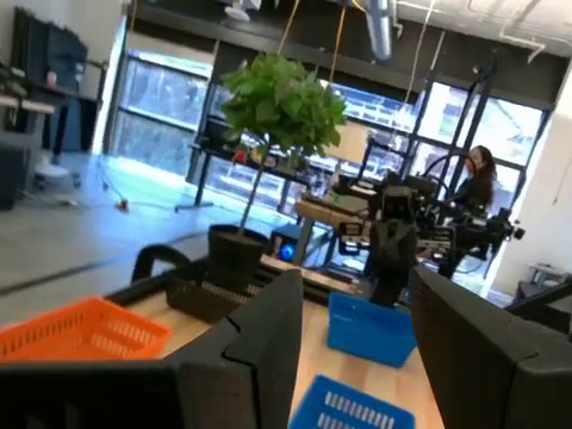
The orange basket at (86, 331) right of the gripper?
no

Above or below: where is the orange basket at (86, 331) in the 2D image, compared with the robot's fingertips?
below

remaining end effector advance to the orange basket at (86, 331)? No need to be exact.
~27 centimetres

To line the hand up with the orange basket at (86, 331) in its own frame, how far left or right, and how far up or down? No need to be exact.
28 centimetres to the left; 21 centimetres down

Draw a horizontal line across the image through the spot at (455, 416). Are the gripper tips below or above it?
above

